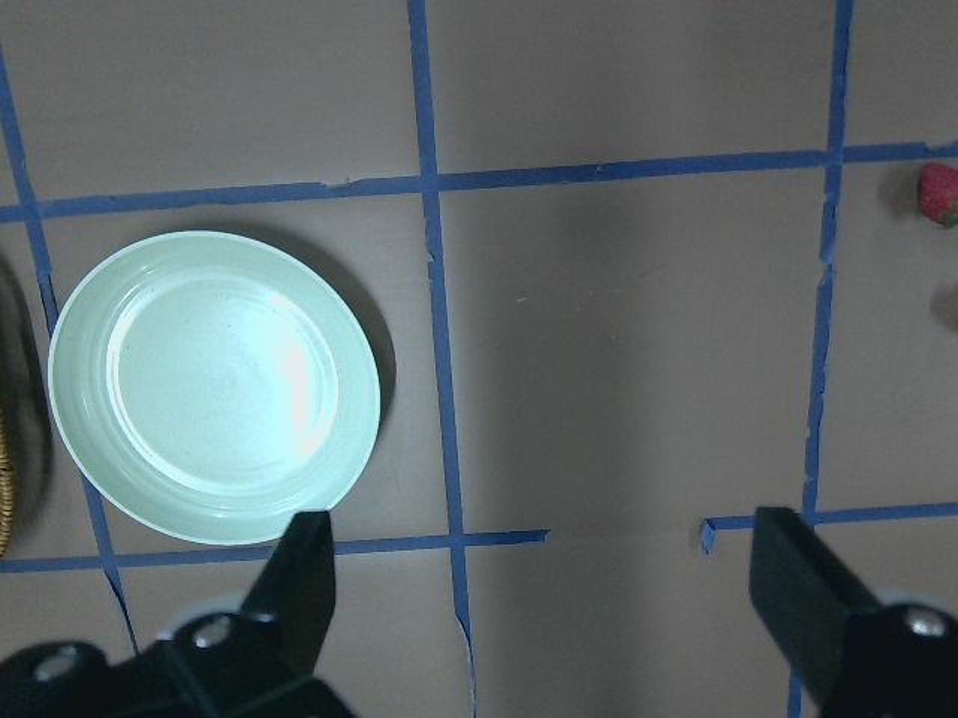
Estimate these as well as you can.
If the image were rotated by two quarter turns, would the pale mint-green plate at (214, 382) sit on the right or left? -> right
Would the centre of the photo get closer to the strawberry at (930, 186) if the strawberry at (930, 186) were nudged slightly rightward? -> no
